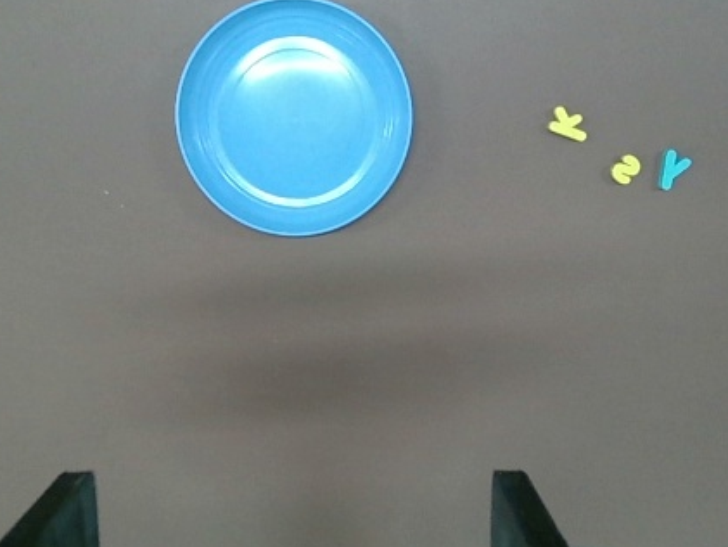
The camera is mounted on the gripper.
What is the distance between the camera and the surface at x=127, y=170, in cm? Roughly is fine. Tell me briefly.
The camera is 58 centimetres from the surface at x=127, y=170.
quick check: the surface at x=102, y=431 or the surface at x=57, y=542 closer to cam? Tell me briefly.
the surface at x=57, y=542
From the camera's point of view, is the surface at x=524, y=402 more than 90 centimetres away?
No
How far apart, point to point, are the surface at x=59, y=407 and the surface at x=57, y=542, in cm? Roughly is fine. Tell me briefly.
~56 centimetres
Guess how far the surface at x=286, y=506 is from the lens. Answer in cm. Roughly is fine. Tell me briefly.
Approximately 66 centimetres.
